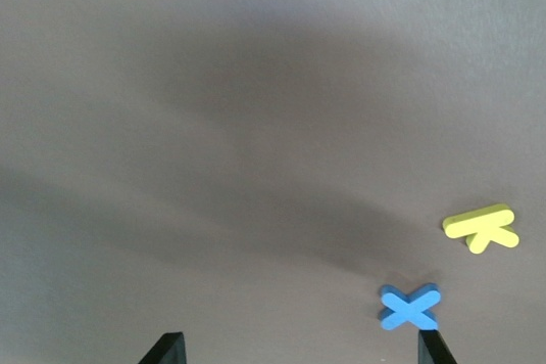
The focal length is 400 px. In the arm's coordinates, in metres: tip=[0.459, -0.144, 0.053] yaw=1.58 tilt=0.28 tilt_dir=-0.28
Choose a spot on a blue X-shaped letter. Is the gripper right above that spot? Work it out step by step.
Blue X-shaped letter: pixel (404, 308)
Where the gripper would land: (316, 263)
Error right in the picture ≈ 0.049 m
Error up in the picture ≈ -0.021 m
Picture right, in the arm's axes = (cos(yaw), sin(yaw)) = (cos(1.58), sin(1.58)) = (-0.009, 1.000)
Picture up, in the arm's axes = (-sin(yaw), cos(yaw)) = (-1.000, -0.009)
Move = error right × picture right + error up × picture up = 0.049 × (-0.009, 1.000) + (-0.021) × (-1.000, -0.009) = (0.021, 0.049) m
Goal = tip + move = (0.459, -0.144) + (0.021, 0.049) = (0.480, -0.095) m
Length of the move = √(0.021² + 0.049²) = 0.053 m
Lined up (within 0.02 m)? 0.053 ≥ 0.02, so no
